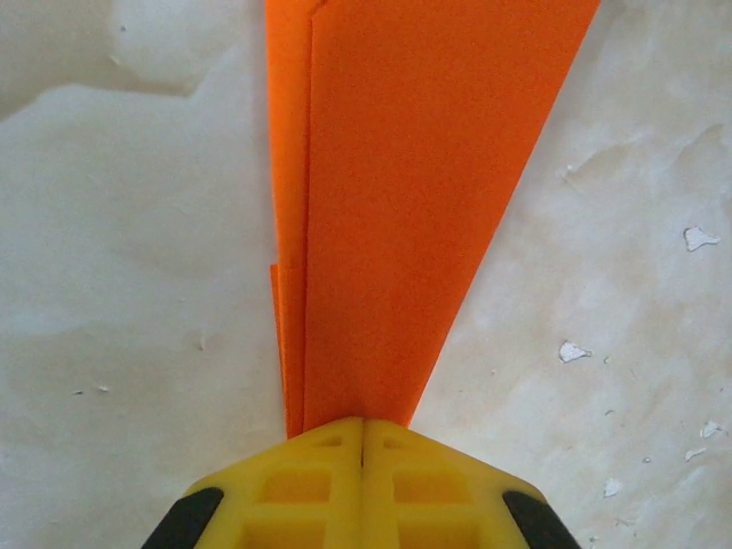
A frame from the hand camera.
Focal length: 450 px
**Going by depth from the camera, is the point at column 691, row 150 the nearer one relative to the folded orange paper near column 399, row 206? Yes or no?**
No.

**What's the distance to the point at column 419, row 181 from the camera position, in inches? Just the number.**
3.3

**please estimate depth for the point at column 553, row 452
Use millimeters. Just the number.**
122

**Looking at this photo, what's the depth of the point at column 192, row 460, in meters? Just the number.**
0.081

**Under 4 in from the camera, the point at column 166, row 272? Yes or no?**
Yes.

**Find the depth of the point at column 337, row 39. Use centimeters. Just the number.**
7.1

